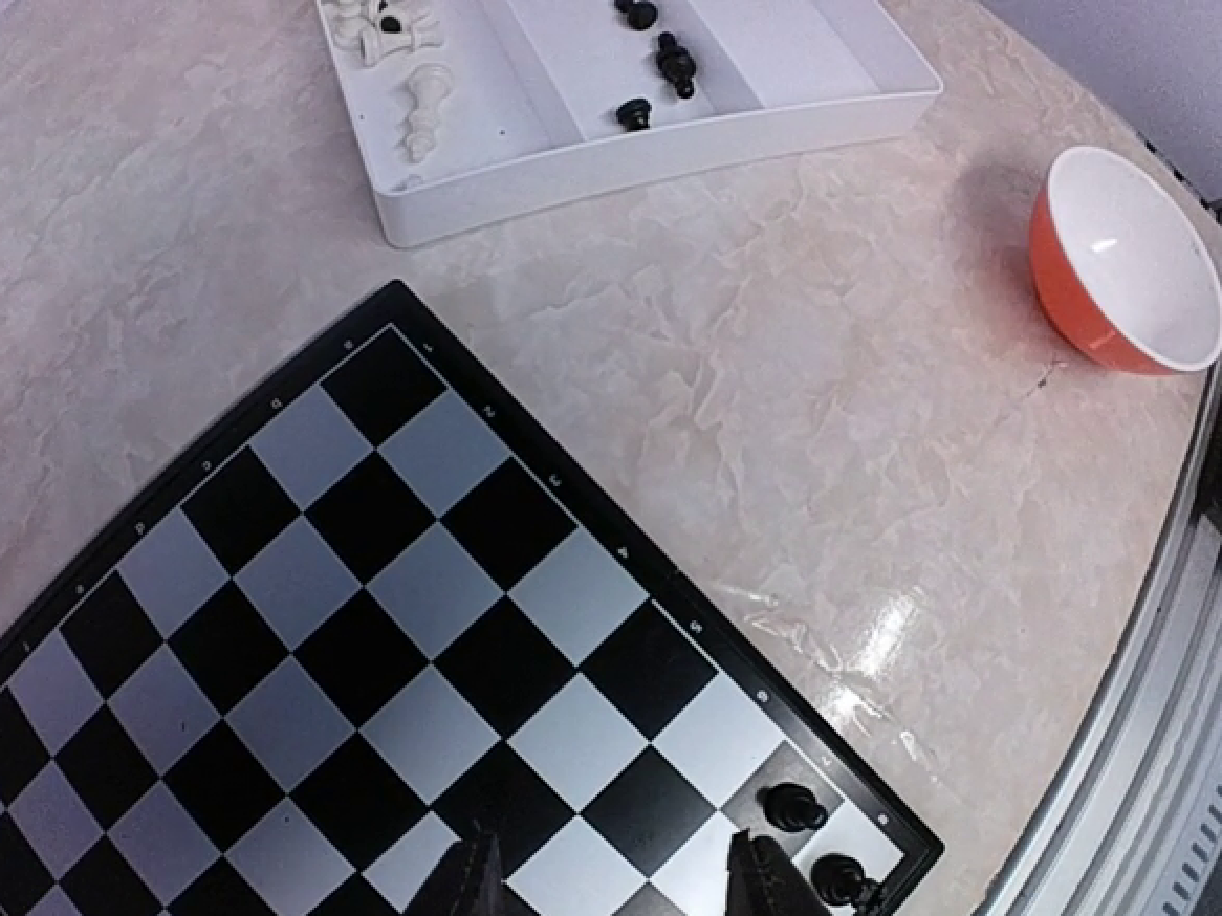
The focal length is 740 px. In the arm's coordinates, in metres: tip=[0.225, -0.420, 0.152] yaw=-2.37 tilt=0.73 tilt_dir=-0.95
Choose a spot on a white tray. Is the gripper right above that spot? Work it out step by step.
White tray: at (799, 74)
Spot straight below the gripper: (554, 779)
Gap right in the picture ≈ 0.122 m
Gap up in the picture ≈ 0.316 m
Picture right, in the arm's axes = (cos(yaw), sin(yaw)) = (cos(-2.37), sin(-2.37)) = (-0.717, -0.697)
Picture up, in the arm's axes = (-sin(yaw), cos(yaw)) = (0.697, -0.717)
Move = gap right × picture right + gap up × picture up = 0.122 × (-0.717, -0.697) + 0.316 × (0.697, -0.717) = (0.133, -0.312) m
Target = tip + move = (0.225, -0.420) + (0.133, -0.312) = (0.358, -0.732) m
Length of the move = √(0.133² + (-0.312)²) = 0.339 m
Lined up (within 0.02 m)? 0.339 ≥ 0.02, so no
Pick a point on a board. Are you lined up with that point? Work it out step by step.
Board: at (372, 634)
Spot straight below the gripper: (554, 779)
Gap right in the picture ≈ -0.056 m
Gap up in the picture ≈ 0.044 m
Picture right, in the arm's axes = (cos(yaw), sin(yaw)) = (cos(-2.37), sin(-2.37)) = (-0.717, -0.697)
Picture up, in the arm's axes = (-sin(yaw), cos(yaw)) = (0.697, -0.717)
Move = gap right × picture right + gap up × picture up = -0.056 × (-0.717, -0.697) + 0.044 × (0.697, -0.717) = (0.071, 0.007) m
Target = tip + move = (0.225, -0.420) + (0.071, 0.007) = (0.296, -0.413) m
Length of the move = √(0.071² + 0.007²) = 0.071 m
Lined up (within 0.02 m)? 0.071 ≥ 0.02, so no
